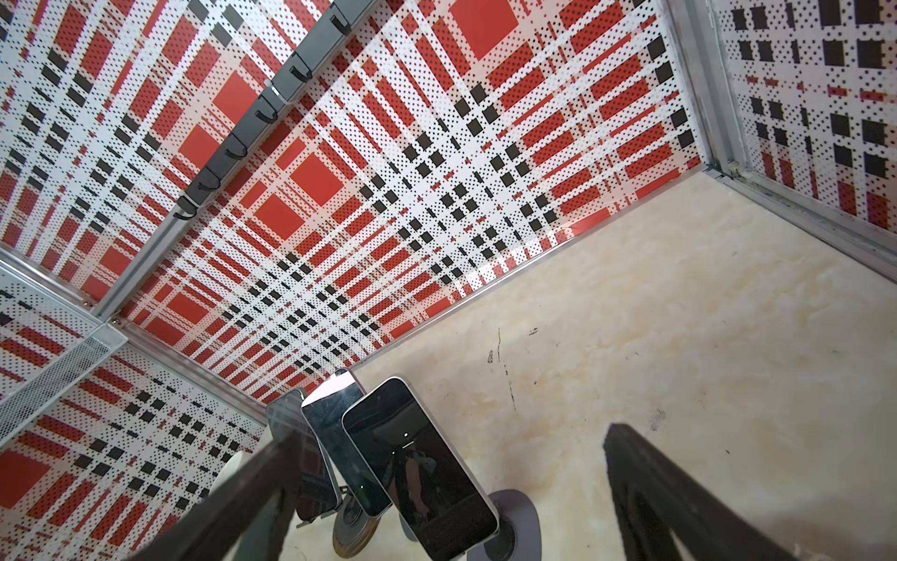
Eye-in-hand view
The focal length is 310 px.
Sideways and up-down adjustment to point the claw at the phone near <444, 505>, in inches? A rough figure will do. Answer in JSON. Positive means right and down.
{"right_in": 0, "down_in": 8}
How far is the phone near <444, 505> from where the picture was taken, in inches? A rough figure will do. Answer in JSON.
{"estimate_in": 10}
